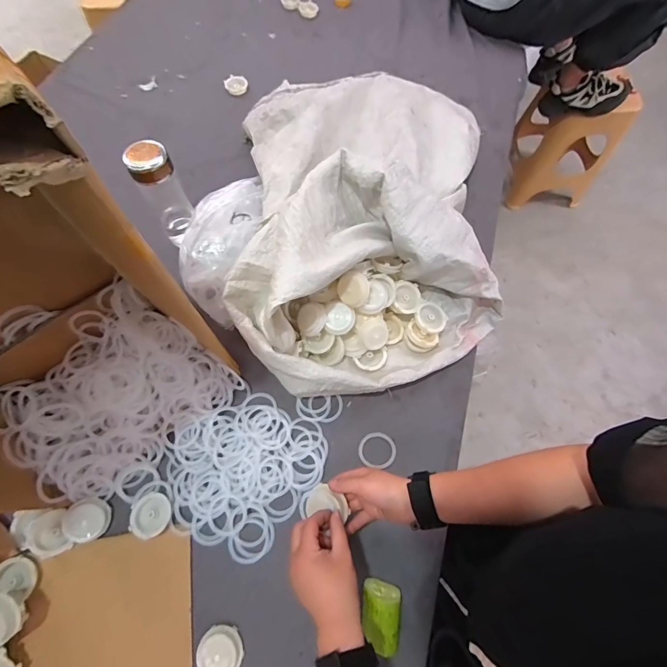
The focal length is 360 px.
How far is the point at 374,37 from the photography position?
3.527 ft

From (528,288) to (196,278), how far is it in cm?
143.7

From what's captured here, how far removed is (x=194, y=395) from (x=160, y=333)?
11.0 cm

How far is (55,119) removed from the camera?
0.193 metres

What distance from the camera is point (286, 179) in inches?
25.71

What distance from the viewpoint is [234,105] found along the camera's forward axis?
0.926 m

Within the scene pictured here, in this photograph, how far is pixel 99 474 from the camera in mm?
530

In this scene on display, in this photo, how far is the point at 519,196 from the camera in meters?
1.745

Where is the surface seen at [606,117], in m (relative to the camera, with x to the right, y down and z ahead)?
(1.031, -0.814, 1.343)

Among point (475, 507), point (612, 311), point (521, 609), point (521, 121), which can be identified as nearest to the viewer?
point (521, 609)

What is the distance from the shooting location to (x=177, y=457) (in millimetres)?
555

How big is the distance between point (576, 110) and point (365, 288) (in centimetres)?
139.9

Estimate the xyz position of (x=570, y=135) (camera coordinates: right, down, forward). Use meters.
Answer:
(0.976, -0.814, 1.465)

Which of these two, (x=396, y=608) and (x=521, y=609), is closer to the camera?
(x=521, y=609)

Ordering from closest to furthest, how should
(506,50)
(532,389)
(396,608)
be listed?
(396,608)
(506,50)
(532,389)

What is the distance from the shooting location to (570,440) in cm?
131.3

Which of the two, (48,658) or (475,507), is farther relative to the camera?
(48,658)

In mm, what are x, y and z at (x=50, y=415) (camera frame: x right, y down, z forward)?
(-412, 119, 518)

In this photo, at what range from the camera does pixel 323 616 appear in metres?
0.363

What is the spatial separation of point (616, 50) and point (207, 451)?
5.063 ft

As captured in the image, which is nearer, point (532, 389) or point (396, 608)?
point (396, 608)

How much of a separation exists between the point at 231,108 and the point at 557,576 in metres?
1.097

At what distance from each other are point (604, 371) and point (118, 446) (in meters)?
1.699
